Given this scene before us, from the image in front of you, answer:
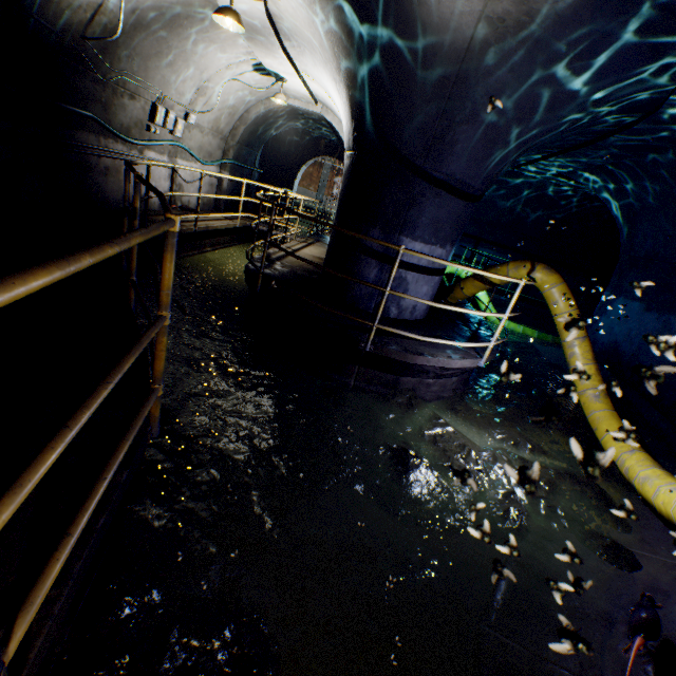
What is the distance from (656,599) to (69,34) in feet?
29.9

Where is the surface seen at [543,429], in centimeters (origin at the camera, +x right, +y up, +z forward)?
(317, -141, 522)

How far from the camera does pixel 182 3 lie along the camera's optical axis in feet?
18.1

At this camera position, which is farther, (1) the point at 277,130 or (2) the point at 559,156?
(1) the point at 277,130

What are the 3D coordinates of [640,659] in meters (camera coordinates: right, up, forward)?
(2.07, -2.20, 2.32)

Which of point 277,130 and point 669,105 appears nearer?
point 669,105

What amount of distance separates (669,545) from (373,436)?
315 cm

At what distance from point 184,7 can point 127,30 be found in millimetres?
1007

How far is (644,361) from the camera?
6945 millimetres

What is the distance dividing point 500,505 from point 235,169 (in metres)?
12.7

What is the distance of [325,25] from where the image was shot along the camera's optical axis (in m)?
4.39

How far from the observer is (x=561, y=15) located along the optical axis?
319cm

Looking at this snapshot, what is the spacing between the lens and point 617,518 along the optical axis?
3.73 m

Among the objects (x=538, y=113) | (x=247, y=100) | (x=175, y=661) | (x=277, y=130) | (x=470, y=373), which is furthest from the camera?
(x=277, y=130)

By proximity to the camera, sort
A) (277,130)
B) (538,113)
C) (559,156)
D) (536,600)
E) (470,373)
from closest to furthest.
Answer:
1. (536,600)
2. (538,113)
3. (470,373)
4. (559,156)
5. (277,130)

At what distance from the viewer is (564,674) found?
221 centimetres

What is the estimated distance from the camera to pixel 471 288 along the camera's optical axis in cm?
694

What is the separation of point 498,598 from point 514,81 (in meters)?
5.14

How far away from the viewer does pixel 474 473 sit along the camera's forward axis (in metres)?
3.70

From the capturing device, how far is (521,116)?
4.28 m

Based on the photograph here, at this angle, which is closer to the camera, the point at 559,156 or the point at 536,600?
the point at 536,600

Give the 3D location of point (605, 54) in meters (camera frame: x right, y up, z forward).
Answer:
(2.82, 2.98, 3.56)

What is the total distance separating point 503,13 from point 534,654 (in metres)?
5.39
